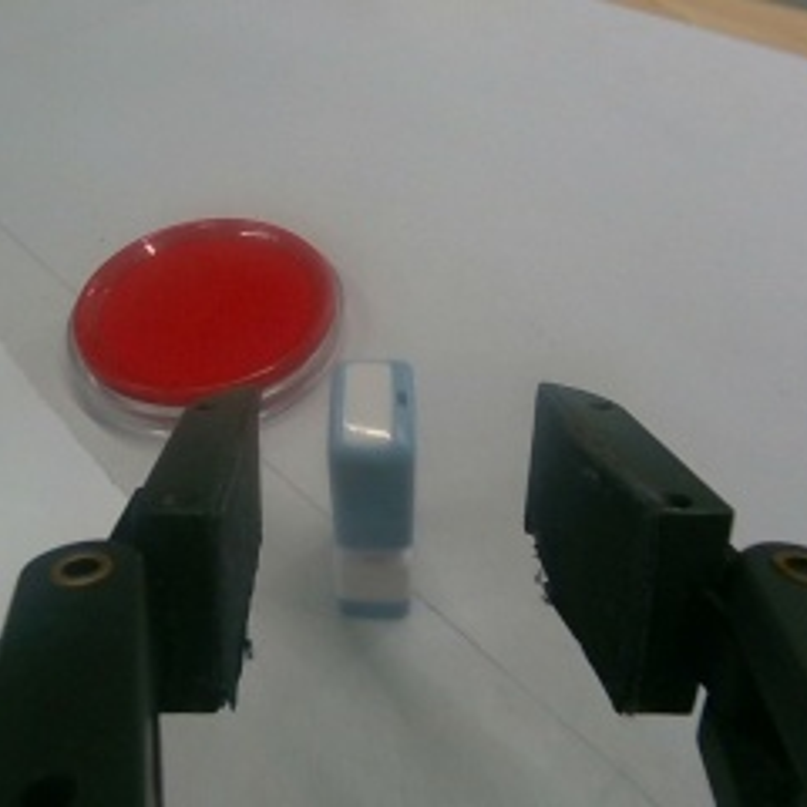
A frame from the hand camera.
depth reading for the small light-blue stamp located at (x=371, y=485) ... 12.5 centimetres.
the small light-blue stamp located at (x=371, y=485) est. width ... 1.4 centimetres.
